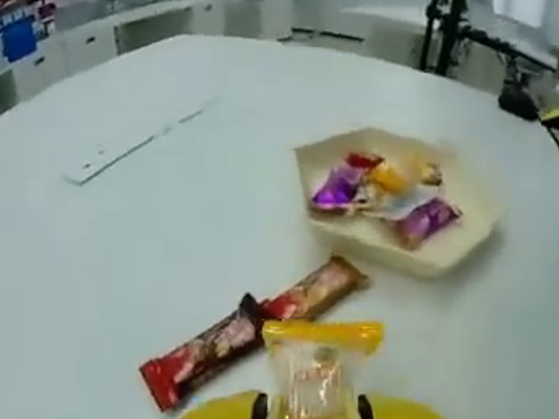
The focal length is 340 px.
Guess how far point (268, 71) is from the lens. Use mm. No need to be exact. Digits only. -> 679
how much farther is point (404, 26) compared to point (154, 215)
Use mm. No need to be exact. Digits only. -> 1504
depth of point (83, 295)
Use mm. No need to be exact. Digits only. -> 248
Nearer to camera: point (488, 209), or point (324, 387)? -> point (324, 387)
How far back from the lens is point (431, 44)? Use mm. No need to be exact. Digits only. -> 1632
